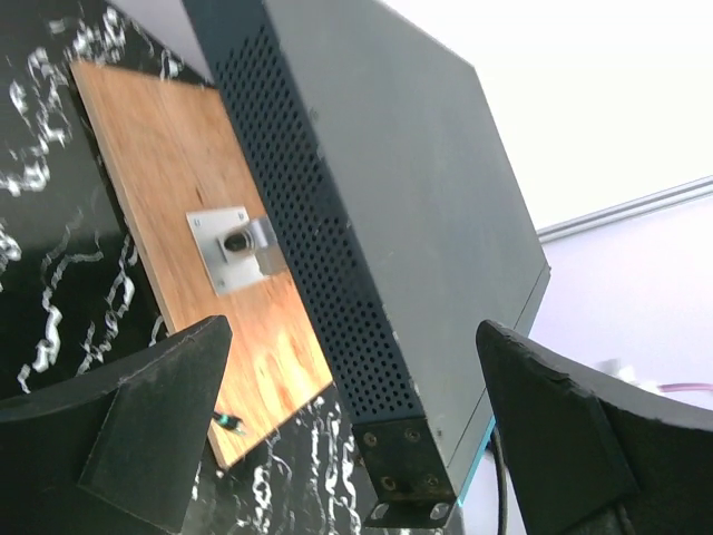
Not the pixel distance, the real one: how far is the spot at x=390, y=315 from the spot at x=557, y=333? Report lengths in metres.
0.886
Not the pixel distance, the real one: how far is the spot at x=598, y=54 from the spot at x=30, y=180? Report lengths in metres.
1.008
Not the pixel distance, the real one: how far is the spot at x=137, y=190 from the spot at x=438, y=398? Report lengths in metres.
0.390
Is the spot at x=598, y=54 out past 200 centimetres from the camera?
no
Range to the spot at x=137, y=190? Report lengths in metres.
0.450
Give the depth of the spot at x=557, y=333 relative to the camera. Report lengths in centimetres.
96.0
